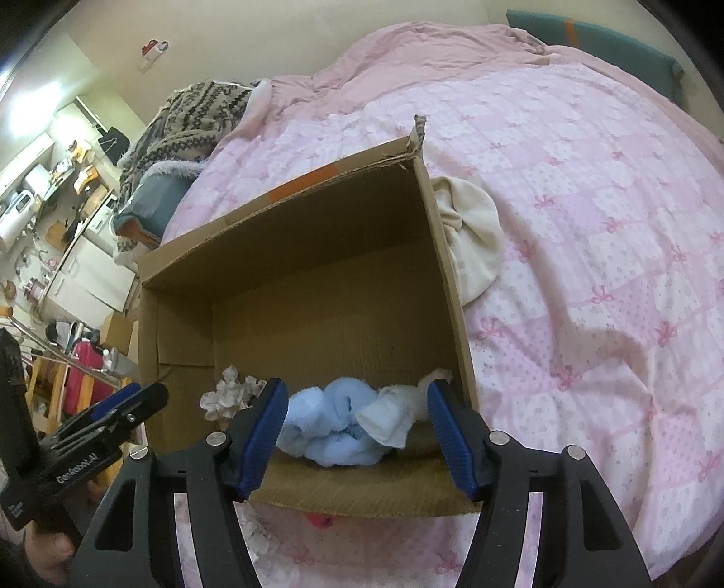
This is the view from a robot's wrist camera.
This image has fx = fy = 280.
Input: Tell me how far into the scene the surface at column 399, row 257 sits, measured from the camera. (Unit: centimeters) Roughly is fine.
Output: Looks like 23 centimeters.
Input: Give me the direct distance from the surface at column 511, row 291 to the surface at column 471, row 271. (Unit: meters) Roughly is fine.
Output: Just about 0.04 meters.
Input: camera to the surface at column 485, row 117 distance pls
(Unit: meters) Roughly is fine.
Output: That's 0.37 meters.
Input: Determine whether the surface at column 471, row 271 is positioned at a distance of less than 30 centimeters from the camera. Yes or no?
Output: Yes.
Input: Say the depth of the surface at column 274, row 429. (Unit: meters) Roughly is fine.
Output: I'd estimate 0.10 meters.
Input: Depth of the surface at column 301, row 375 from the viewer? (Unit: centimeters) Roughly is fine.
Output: 25 centimeters.
